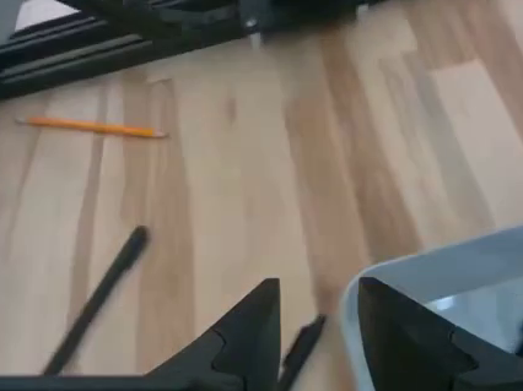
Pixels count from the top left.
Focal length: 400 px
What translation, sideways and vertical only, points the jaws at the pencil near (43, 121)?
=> left: 25.8 cm, up: 1.0 cm
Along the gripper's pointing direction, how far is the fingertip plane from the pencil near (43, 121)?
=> 32.4 cm
